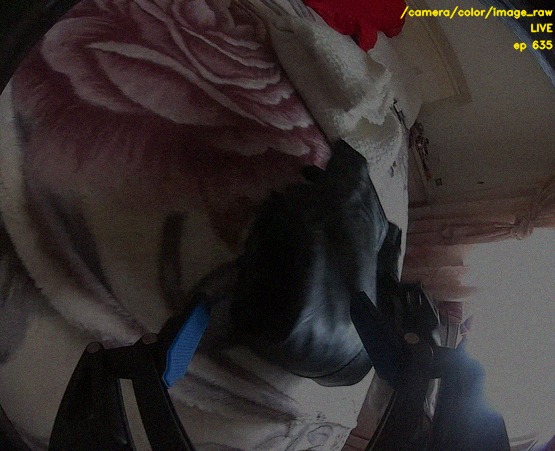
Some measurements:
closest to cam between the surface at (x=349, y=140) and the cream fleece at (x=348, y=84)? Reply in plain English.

The cream fleece at (x=348, y=84) is closer.

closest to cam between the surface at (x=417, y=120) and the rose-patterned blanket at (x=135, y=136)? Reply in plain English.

The rose-patterned blanket at (x=135, y=136).

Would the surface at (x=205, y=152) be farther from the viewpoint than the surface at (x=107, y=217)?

Yes

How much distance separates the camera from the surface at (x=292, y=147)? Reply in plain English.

Its depth is about 0.244 m.

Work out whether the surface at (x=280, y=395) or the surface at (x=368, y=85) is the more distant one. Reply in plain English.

Probably the surface at (x=368, y=85).

